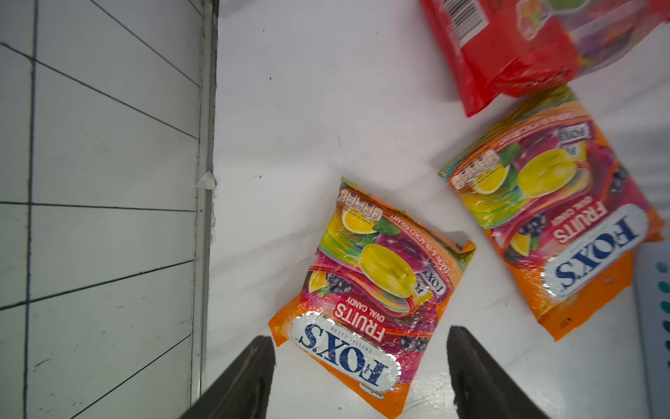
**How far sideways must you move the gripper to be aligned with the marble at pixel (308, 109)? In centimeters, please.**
left: 3.6 cm

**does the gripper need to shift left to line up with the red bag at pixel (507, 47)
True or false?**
false

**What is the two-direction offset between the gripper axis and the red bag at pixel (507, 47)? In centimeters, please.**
right: 11.6 cm, up: 10.9 cm

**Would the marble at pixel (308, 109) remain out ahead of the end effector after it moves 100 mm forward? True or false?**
true

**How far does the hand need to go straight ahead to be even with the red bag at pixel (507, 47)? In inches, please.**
5.3 in

